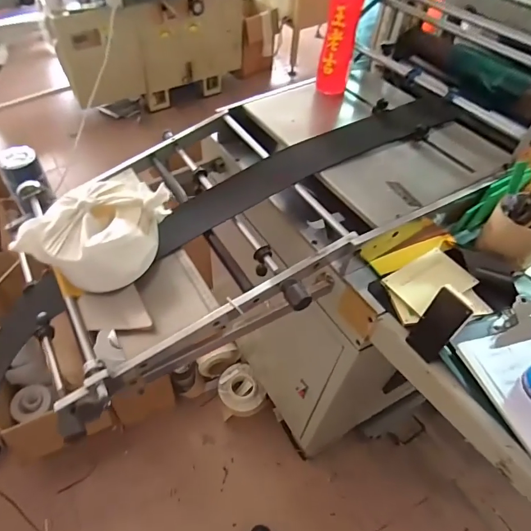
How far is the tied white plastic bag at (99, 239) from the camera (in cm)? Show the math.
Edge pixels: (133, 171), (68, 280)
Actual span ≈ 18.8 cm
Apparent span = √((133 - 68)² + (280 - 171)²) = 127 px
Focal length ≈ 380 px
Distance from the camera = focal length × actual span / apparent span = 380 × 18.8 / 127 = 56.3 cm
